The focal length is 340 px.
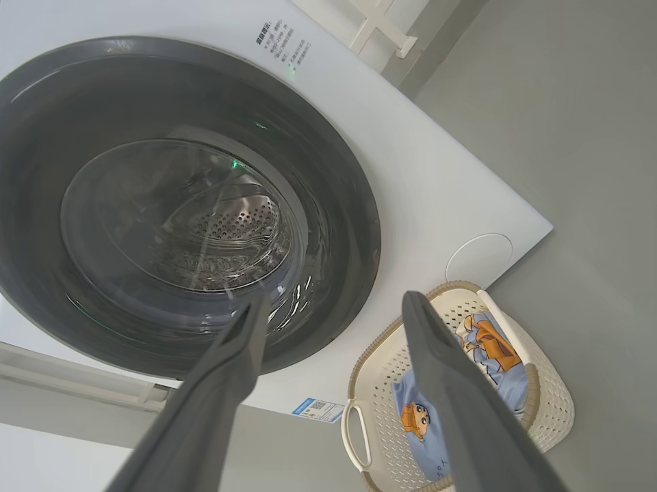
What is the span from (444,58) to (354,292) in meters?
0.97

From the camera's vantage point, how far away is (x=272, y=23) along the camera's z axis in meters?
0.33

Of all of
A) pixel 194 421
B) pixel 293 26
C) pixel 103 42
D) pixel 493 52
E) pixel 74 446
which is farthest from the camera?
pixel 74 446

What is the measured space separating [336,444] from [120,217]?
2.100 feet

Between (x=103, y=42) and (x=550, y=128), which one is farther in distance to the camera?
(x=550, y=128)

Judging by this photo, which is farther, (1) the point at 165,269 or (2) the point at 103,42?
(1) the point at 165,269

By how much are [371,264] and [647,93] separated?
503 mm

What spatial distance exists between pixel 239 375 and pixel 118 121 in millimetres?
346

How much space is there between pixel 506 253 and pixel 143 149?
516 millimetres

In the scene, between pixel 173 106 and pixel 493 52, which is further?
pixel 493 52

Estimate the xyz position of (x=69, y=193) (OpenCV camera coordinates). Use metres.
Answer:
(-0.291, -0.059, 0.375)

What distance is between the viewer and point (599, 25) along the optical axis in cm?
64.0

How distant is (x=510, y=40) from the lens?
858mm

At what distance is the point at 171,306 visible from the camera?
52.4 centimetres

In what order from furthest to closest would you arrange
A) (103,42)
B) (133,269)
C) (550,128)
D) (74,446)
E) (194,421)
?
(74,446) → (550,128) → (133,269) → (103,42) → (194,421)

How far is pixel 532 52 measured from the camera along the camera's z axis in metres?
0.77

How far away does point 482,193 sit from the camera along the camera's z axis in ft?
1.51

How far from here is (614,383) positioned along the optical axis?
0.39 meters

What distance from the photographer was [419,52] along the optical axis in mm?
1110

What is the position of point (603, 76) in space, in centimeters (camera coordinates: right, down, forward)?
(47.4, -29.3, 58.8)

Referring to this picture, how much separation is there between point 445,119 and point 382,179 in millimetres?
632

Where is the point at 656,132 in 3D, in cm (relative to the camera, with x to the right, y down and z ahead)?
(46.5, -16.2, 47.4)

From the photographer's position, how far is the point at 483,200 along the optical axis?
1.530 ft
